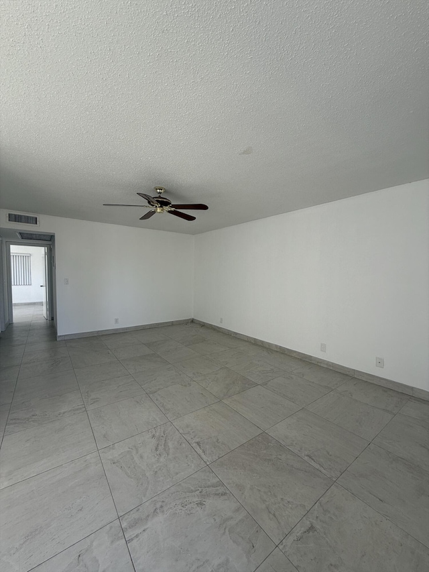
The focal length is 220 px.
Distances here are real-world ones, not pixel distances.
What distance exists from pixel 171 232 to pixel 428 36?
541 centimetres

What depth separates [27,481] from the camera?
1.52m

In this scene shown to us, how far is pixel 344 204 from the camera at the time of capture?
10.7 feet

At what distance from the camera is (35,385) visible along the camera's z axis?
280 cm

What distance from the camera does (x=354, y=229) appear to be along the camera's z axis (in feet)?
10.4

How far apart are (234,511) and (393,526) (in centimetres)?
90

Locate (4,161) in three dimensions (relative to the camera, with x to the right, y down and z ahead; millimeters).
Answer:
(-2172, -1282, 2318)

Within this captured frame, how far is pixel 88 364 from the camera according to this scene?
3.48 m

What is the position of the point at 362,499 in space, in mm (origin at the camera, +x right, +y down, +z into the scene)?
(953, 1368, 1439)

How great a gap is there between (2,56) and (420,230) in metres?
3.86

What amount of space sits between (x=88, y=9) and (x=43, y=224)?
4.43 meters

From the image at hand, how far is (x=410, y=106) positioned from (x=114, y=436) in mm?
3360

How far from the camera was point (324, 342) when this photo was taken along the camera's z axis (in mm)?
3545

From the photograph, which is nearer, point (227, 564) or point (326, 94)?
point (227, 564)

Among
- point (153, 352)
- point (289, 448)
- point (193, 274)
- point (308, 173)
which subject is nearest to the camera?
point (289, 448)

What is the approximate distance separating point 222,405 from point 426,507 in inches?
63.8

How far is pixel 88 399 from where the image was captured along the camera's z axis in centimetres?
252

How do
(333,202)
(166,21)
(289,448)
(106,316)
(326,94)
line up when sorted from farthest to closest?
(106,316)
(333,202)
(289,448)
(326,94)
(166,21)

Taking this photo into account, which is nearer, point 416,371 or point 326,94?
point 326,94

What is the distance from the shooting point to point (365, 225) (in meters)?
3.06

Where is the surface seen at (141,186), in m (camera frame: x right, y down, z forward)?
(-0.95, -1.30, 2.91)

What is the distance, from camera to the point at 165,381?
296 cm
